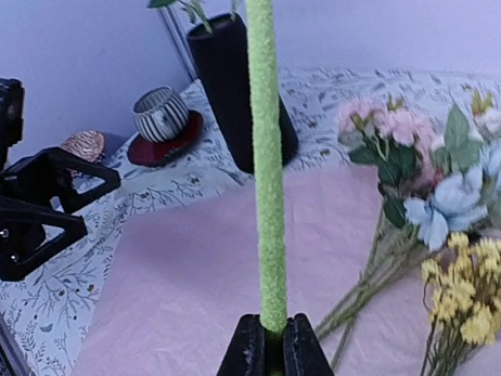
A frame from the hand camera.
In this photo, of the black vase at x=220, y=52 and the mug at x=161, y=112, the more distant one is the mug.
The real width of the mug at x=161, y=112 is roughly ninety-five millimetres.
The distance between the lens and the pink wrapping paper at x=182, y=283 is four hundred one millimetres.
